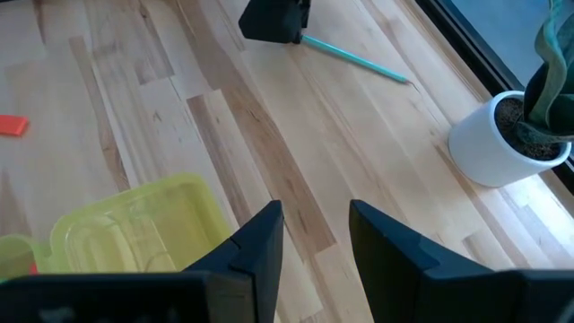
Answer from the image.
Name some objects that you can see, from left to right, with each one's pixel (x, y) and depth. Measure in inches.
- red plastic block: [15, 126], 12.3 in
- yellow plastic tray: [166, 224], 11.8 in
- white potted plant: [516, 135], 12.8 in

